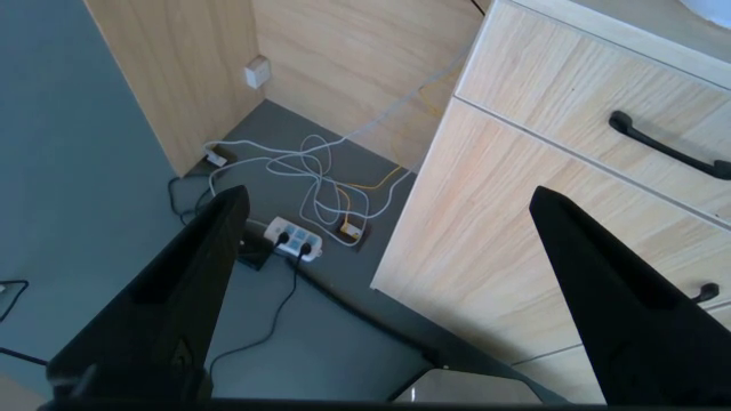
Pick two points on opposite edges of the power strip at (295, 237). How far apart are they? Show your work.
True size ≈ 7.9 cm
Endpoints: (288, 253), (300, 227)
Size in pixels = √((300 − 288)² + (253 − 227)²) = 29 px
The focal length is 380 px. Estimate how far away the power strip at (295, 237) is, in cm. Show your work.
Distance from the camera = focal length × true size / size in pixels = 380 × 7.9 / 29 = 103.5 cm
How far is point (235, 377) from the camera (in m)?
0.889
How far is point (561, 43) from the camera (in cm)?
35.0
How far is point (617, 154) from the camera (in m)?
0.406
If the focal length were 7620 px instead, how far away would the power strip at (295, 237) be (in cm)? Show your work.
Distance from the camera = focal length × true size / size in pixels = 7620 × 7.9 / 29 = 2075.8 cm
